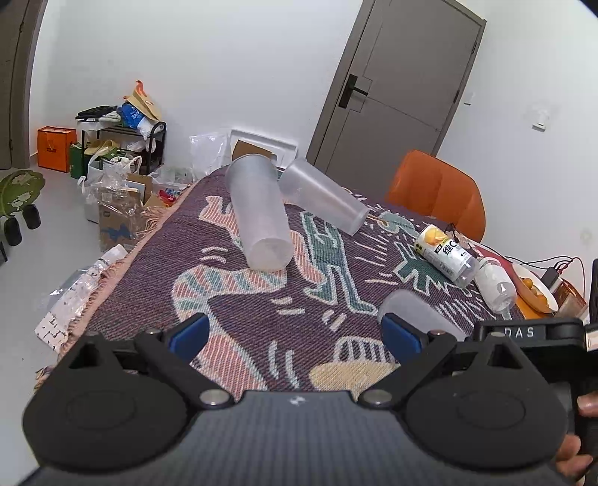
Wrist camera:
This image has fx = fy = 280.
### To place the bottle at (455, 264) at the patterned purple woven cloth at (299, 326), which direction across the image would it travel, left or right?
left

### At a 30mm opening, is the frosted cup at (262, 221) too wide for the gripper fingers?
yes

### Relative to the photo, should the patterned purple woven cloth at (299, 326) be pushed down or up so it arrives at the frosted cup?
up

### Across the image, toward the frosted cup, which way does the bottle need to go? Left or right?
left

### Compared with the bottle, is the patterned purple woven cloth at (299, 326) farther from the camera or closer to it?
closer

